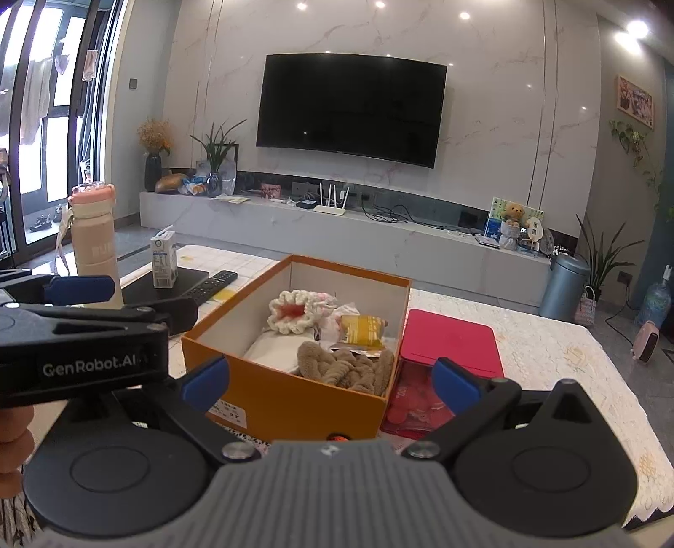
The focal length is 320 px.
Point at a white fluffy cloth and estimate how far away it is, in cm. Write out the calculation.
Pixel: (319, 305)
Edges: (270, 310), (326, 315)
Size in pixels = √((326 - 270)² + (315 - 310)²) = 56 px
Real size ≈ 7.8 cm
Distance = focal length × real size / size in pixels = 320 × 7.8 / 56 = 44.6 cm
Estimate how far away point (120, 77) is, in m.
1.72
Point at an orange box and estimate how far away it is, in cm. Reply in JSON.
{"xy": [268, 404], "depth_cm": 28.4}
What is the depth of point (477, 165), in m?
1.80
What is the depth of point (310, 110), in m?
1.84
